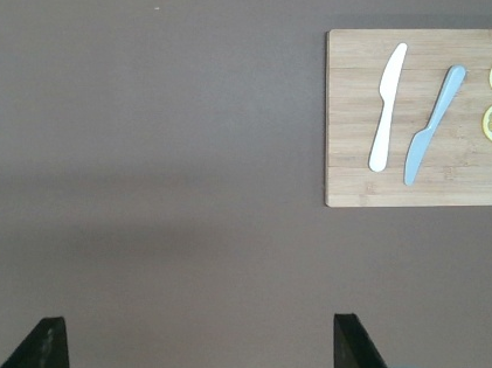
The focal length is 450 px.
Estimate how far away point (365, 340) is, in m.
0.13
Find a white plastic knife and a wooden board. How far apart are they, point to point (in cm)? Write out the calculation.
White plastic knife: at (389, 80), depth ≈ 59.9 cm
Wooden board: at (465, 168), depth ≈ 61.3 cm
Offset in the image plane ≈ 16.1 cm
Depth offset = 61.3 - 59.9 = 1.4 cm
Total distance = √(offset in the image plane² + depth offset²) = √(16.1² + 1.4²) = 16.2 cm
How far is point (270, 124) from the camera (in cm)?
61.8
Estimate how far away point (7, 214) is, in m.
0.62
